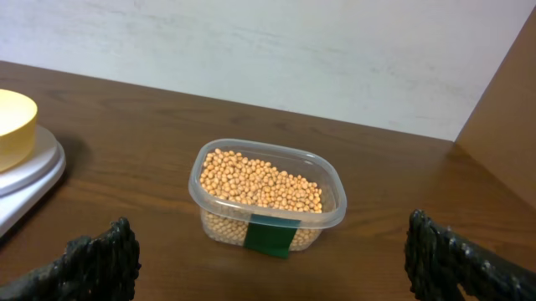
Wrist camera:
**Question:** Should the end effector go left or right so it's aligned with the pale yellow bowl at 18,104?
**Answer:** left

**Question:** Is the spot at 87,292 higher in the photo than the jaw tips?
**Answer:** no

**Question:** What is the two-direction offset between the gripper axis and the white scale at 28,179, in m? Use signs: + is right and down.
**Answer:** (-0.234, 0.066)

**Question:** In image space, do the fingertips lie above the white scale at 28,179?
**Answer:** no

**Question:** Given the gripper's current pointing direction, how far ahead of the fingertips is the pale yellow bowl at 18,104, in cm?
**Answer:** 20.4

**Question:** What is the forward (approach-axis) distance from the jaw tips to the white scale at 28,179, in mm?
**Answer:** 155

